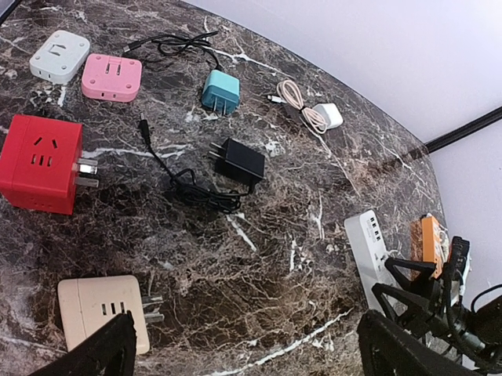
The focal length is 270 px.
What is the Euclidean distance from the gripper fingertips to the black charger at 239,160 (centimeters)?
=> 20.7 centimeters
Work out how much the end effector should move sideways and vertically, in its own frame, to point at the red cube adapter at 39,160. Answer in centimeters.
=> 14.5 centimeters to the left, 4.4 centimeters up
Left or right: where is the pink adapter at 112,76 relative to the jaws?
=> Left
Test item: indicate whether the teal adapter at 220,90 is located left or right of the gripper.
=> Left
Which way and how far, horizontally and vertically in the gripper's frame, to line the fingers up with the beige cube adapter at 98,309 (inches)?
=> 3.8 inches to the left, 1.7 inches down
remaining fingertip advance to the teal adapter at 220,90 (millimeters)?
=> 261 millimeters
